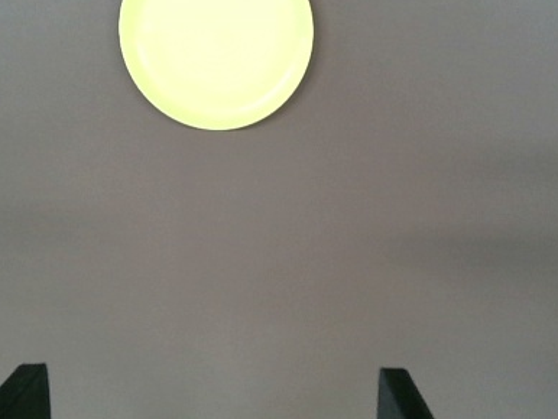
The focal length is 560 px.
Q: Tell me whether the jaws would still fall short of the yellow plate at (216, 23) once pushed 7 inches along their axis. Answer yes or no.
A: Yes
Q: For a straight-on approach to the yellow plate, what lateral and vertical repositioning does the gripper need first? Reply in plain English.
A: The alignment correction needed for the yellow plate in the gripper's frame is 1.0 inches left and 6.5 inches up.
